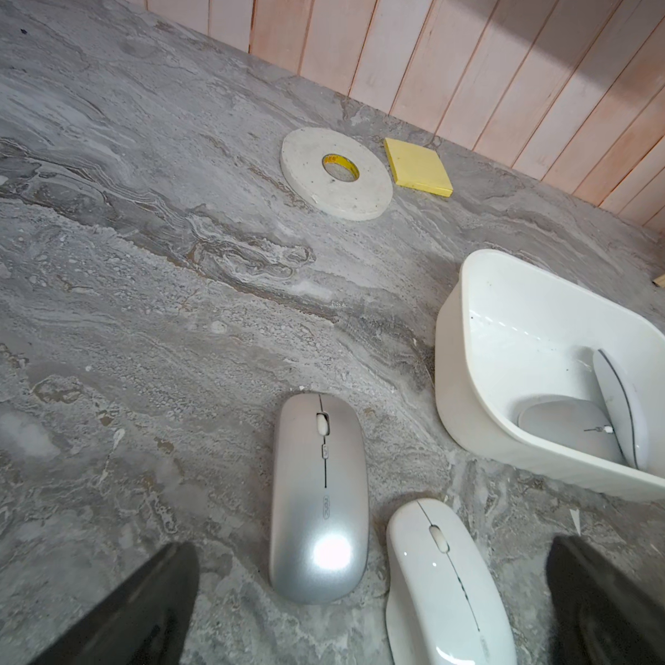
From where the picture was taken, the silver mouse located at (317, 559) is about 18.8cm away.
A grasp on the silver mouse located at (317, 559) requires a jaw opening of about 5.2cm.
